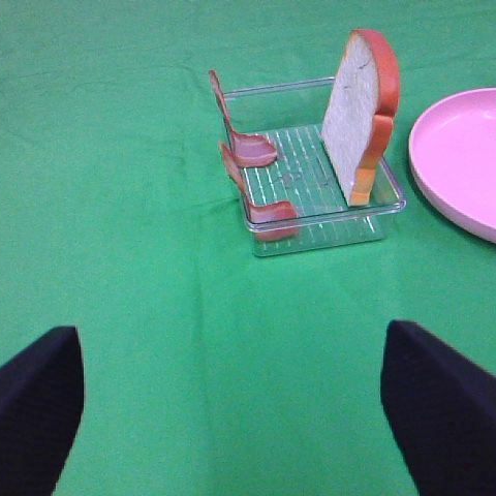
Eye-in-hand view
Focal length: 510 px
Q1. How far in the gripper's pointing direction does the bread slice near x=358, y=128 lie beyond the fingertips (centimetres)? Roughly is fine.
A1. 32 cm.

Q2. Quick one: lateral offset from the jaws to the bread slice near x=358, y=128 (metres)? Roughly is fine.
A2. Right by 0.11 m.

